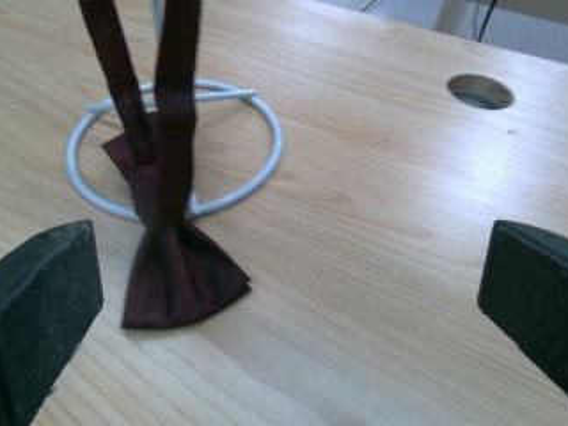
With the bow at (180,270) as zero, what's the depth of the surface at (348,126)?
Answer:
approximately 96 mm
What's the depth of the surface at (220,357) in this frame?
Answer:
approximately 162 mm
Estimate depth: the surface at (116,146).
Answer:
approximately 236 mm
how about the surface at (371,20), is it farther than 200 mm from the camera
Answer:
yep
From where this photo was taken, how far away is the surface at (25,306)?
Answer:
approximately 61 mm
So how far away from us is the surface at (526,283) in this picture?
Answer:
approximately 82 mm
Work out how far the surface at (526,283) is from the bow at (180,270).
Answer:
approximately 135 mm
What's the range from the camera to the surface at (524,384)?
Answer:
approximately 165 mm
